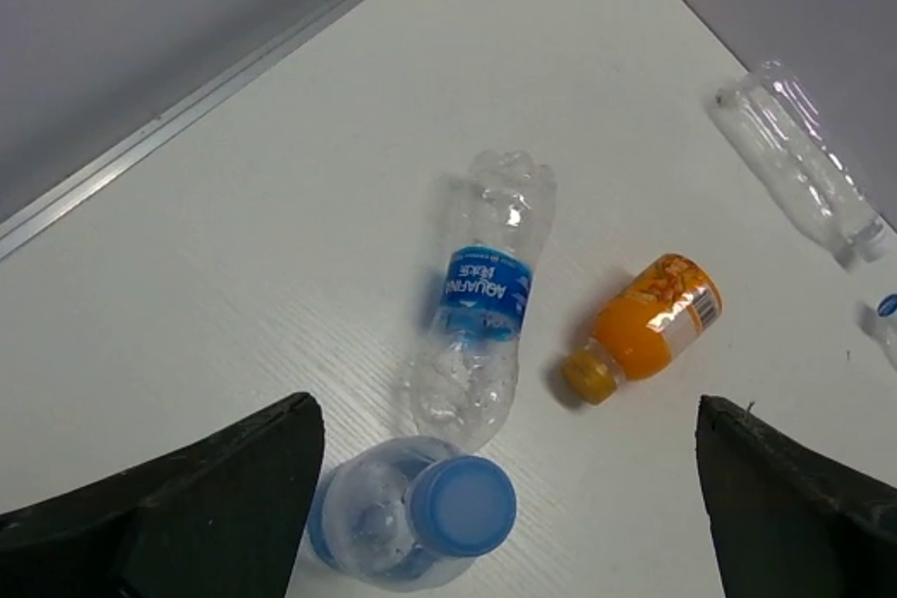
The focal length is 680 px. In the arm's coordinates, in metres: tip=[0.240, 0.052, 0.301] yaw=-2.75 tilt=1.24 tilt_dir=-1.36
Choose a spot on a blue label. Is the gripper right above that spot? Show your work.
Blue label: pixel (484, 299)
Going straight down, the gripper lands at: (356, 475)
Error right in the image ≈ 0.088 m
Error up in the image ≈ 0.119 m
Image right, in the arm's axes = (cos(yaw), sin(yaw)) = (cos(-2.75), sin(-2.75)) = (-0.924, -0.382)
Image up, in the arm's axes = (-sin(yaw), cos(yaw)) = (0.382, -0.924)
Move = error right * image right + error up * image up = 0.088 * (-0.924, -0.382) + 0.119 * (0.382, -0.924) = (-0.036, -0.144) m
New position = tip + move = (0.240, 0.052) + (-0.036, -0.144) = (0.204, -0.092) m
Length of the move = sqrt((-0.036)^2 + (-0.144)^2) = 0.148 m
Lined up (within 0.02 m)? 0.148 >= 0.02, so no
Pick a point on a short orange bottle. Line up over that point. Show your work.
Short orange bottle: pixel (668, 307)
Going straight down, the gripper lands at: (356, 475)
Error right in the image ≈ 0.217 m
Error up in the image ≈ 0.130 m
Image right, in the arm's axes = (cos(yaw), sin(yaw)) = (cos(-2.75), sin(-2.75)) = (-0.924, -0.382)
Image up, in the arm's axes = (-sin(yaw), cos(yaw)) = (0.382, -0.924)
Move = error right * image right + error up * image up = 0.217 * (-0.924, -0.382) + 0.130 * (0.382, -0.924) = (-0.151, -0.203) m
New position = tip + move = (0.240, 0.052) + (-0.151, -0.203) = (0.089, -0.151) m
Length of the move = sqrt((-0.151)^2 + (-0.203)^2) = 0.253 m
Lined up already (within 0.02 m)? 0.253 >= 0.02, so no
